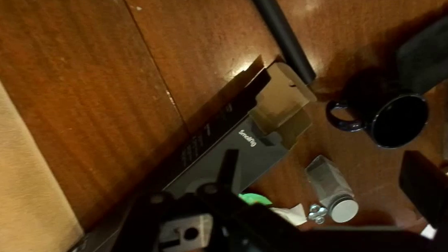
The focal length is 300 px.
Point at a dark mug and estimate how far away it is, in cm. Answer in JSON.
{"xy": [381, 103], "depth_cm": 38.3}
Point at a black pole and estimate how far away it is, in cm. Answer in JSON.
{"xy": [291, 48], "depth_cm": 37.4}
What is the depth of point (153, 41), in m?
0.368
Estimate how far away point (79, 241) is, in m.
0.487
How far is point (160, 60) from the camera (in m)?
0.381
